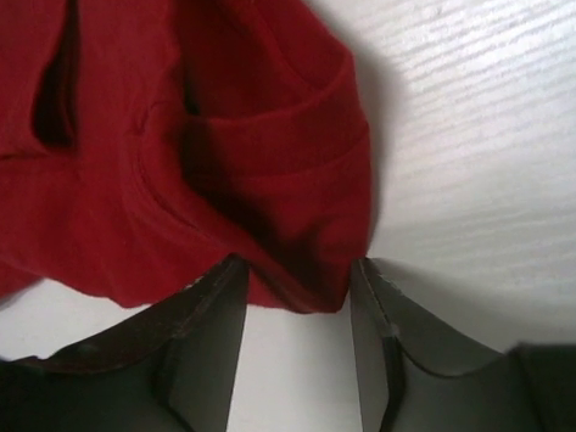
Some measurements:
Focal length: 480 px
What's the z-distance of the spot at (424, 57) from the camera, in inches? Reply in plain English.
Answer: Relative to the camera, the spot at (424, 57) sits at a depth of 5.1 inches.
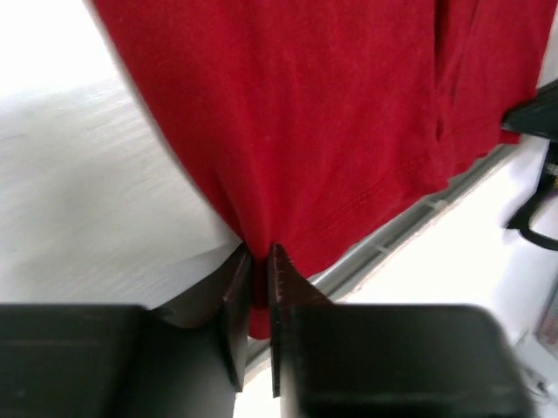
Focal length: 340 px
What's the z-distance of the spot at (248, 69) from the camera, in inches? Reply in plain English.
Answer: Relative to the camera, the spot at (248, 69) sits at a depth of 4.5 inches.
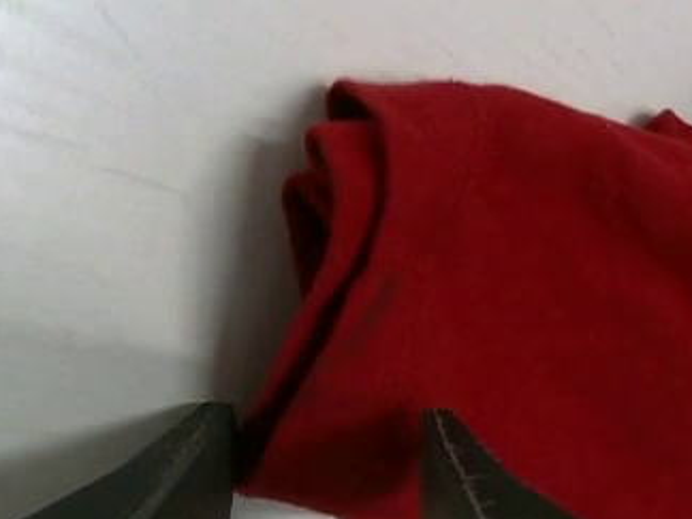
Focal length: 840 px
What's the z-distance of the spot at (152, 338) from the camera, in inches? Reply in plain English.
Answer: Relative to the camera, the spot at (152, 338) sits at a depth of 5.4 inches.
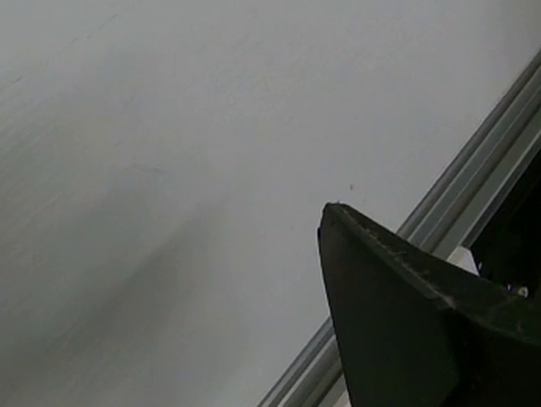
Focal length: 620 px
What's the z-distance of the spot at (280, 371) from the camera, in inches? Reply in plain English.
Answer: Relative to the camera, the spot at (280, 371) sits at a depth of 10.7 inches.
